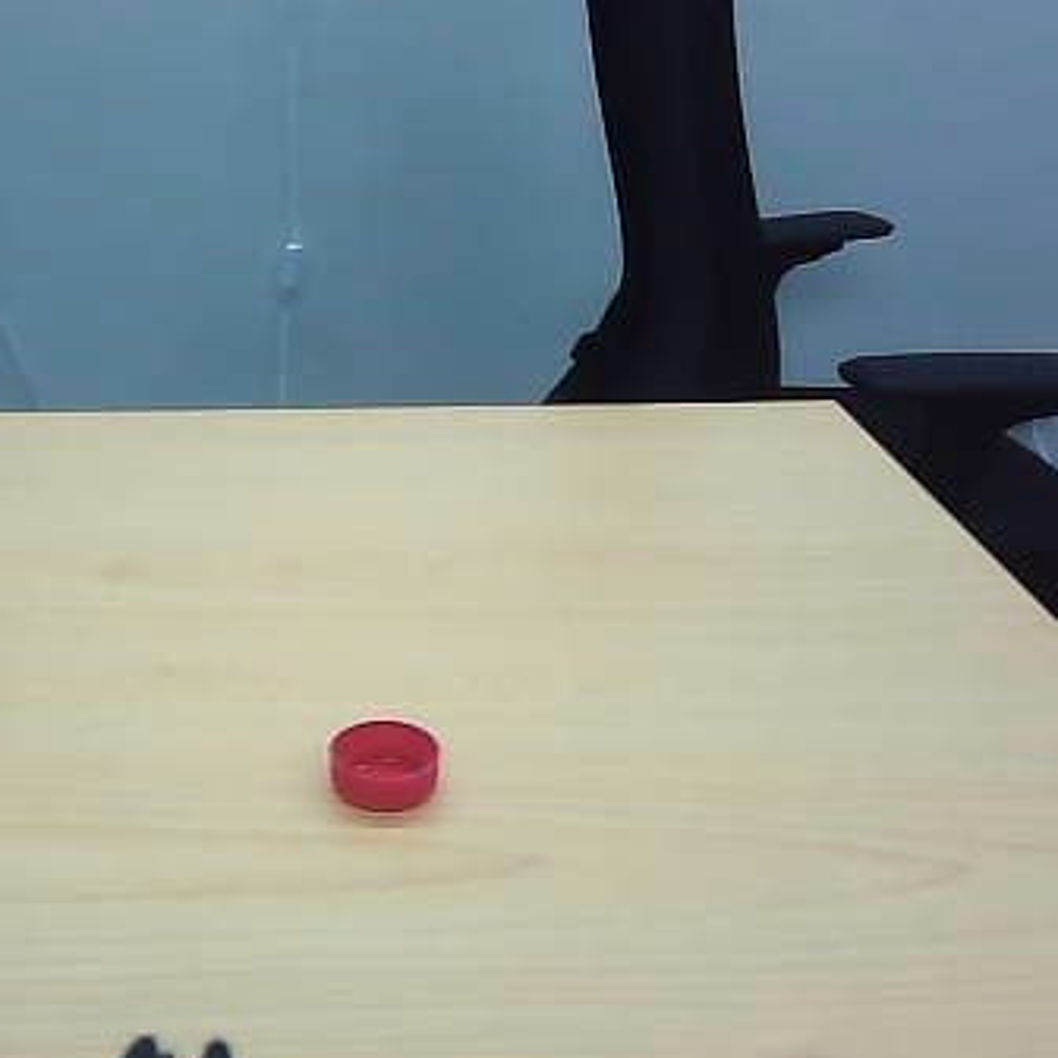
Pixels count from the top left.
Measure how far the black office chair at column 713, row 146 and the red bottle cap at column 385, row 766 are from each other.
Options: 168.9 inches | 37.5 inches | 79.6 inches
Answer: 37.5 inches
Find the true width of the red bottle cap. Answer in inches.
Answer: 1.3 inches
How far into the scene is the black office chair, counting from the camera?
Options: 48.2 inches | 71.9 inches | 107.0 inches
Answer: 48.2 inches
